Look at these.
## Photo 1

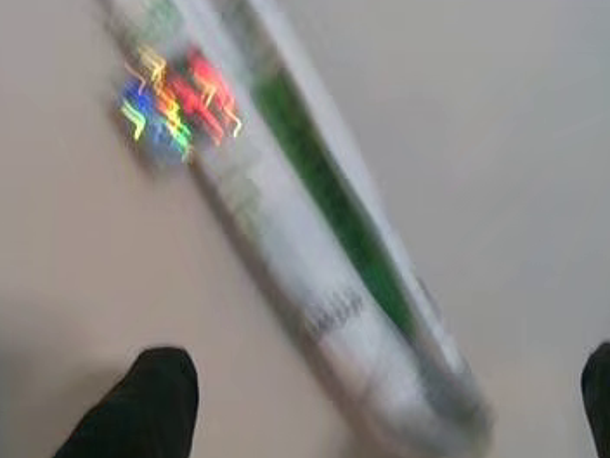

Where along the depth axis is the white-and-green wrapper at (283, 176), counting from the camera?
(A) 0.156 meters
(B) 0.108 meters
A

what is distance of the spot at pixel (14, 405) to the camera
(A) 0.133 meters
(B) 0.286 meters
A

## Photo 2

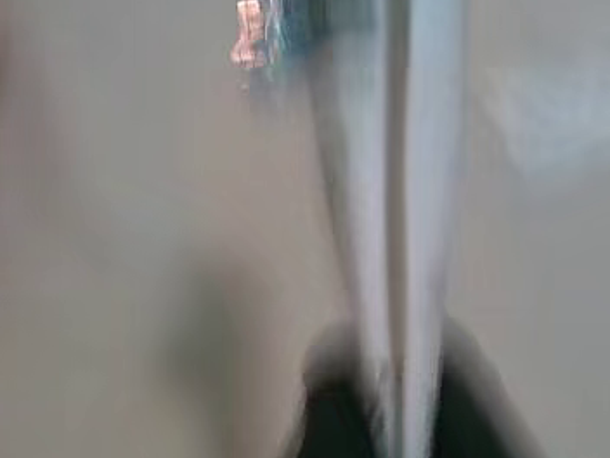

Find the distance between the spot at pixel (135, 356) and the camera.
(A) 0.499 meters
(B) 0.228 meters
B

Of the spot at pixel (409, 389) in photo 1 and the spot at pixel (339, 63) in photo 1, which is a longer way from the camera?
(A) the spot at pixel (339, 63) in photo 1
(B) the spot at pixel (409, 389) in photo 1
A

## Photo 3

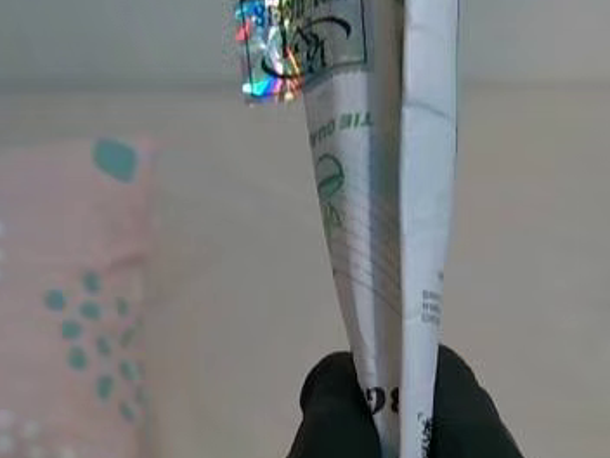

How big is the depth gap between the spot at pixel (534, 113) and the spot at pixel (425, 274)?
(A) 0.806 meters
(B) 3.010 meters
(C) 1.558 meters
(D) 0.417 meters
A

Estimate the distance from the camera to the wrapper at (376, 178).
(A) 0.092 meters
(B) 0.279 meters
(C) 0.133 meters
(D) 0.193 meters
A

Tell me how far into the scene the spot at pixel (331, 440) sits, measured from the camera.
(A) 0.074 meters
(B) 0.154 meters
A

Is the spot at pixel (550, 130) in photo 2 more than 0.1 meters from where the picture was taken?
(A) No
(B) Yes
B

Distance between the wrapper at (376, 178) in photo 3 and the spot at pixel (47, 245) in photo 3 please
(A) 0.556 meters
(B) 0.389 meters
B

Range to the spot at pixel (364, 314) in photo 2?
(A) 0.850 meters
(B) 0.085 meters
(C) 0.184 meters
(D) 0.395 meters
B

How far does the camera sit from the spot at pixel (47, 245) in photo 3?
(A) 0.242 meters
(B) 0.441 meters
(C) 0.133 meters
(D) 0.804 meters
B

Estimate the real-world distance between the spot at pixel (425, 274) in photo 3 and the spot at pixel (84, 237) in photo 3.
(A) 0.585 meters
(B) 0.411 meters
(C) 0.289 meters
B

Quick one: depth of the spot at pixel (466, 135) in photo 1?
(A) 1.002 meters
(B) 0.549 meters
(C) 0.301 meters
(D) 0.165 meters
D

